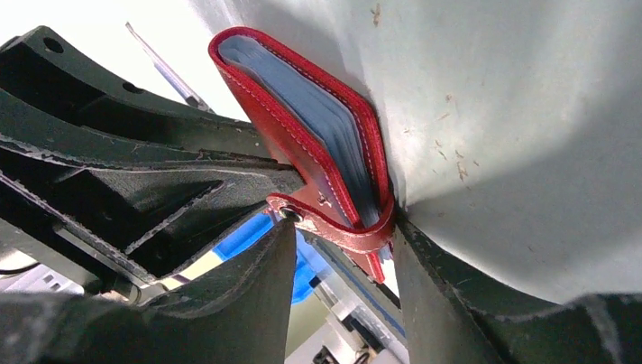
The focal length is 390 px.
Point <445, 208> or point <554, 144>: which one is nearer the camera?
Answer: point <554, 144>
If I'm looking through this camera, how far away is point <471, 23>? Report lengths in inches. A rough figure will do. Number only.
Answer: 2
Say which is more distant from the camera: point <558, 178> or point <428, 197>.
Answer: point <428, 197>
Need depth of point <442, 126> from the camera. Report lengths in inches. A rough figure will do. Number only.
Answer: 3
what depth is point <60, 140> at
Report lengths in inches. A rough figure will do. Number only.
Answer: 6
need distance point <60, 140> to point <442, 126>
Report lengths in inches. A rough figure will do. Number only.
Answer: 5
